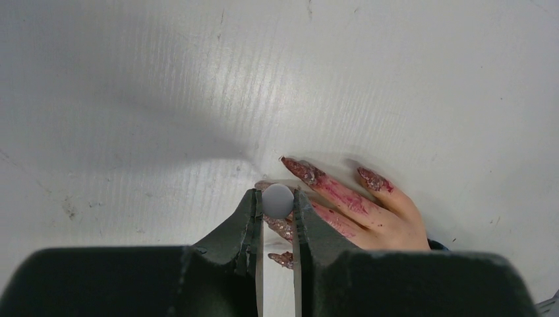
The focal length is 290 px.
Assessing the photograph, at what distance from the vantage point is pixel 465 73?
0.230m

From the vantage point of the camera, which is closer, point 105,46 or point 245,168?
point 105,46

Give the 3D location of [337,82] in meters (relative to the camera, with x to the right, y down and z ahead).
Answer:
(0.034, -0.050, 0.183)

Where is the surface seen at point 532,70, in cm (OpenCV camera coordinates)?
(23.6, -8.5, 26.7)

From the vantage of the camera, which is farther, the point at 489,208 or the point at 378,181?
the point at 489,208

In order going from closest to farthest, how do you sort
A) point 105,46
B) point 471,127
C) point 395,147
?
point 105,46 < point 395,147 < point 471,127

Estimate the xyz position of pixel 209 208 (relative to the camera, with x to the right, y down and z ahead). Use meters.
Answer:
(-0.047, 0.030, 0.180)

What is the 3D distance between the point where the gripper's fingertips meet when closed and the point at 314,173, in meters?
0.049

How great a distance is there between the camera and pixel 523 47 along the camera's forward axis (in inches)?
9.79

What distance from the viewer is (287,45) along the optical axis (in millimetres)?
159

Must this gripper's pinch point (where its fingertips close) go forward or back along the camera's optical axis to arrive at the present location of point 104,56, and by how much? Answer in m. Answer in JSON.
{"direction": "back", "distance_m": 0.023}

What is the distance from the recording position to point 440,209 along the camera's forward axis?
297mm

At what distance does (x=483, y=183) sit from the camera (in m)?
0.314

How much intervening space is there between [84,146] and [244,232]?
0.102 metres

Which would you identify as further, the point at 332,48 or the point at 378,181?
the point at 378,181

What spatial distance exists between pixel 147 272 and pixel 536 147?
435 millimetres

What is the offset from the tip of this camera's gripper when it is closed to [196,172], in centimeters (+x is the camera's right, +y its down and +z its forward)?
(-4.9, -1.2, 1.8)

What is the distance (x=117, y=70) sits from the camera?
0.131 meters

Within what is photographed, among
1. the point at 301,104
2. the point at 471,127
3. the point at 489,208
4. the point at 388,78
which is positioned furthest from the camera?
the point at 489,208

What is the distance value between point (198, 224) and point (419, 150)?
7.42 inches

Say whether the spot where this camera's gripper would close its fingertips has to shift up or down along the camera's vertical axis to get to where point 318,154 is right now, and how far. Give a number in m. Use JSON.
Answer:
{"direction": "up", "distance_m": 0.023}

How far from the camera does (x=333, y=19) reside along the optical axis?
0.541 ft

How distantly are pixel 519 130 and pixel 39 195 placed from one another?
0.408 metres

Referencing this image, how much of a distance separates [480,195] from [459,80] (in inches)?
6.30

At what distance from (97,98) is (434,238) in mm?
335

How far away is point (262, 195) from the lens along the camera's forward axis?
0.128 meters

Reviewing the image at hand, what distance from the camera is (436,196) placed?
284mm
